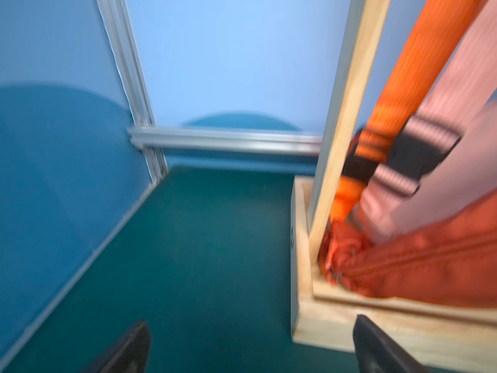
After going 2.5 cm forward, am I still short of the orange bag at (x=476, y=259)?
Yes.
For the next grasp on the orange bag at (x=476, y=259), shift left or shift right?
Right.
